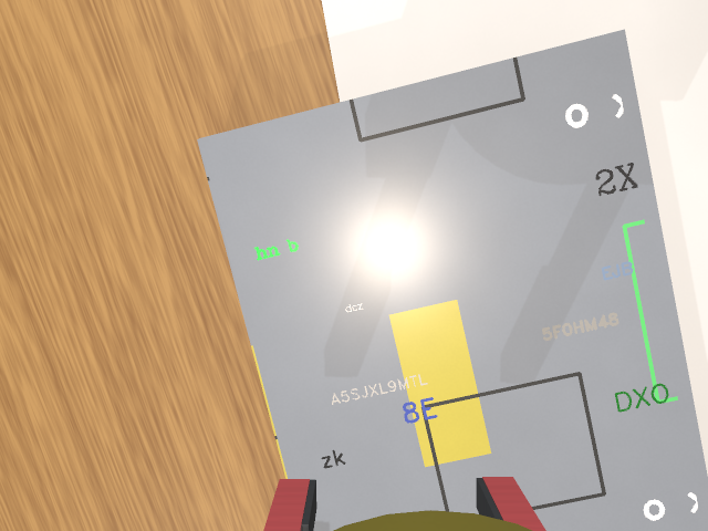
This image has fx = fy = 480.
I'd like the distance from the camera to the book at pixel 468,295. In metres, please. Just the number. 0.160
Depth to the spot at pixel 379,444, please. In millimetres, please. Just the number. 166
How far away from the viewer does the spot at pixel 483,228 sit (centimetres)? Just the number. 15.8
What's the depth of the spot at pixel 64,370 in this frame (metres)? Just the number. 0.194
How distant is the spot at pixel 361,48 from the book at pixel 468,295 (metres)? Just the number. 0.097
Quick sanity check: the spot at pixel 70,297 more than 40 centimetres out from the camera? No
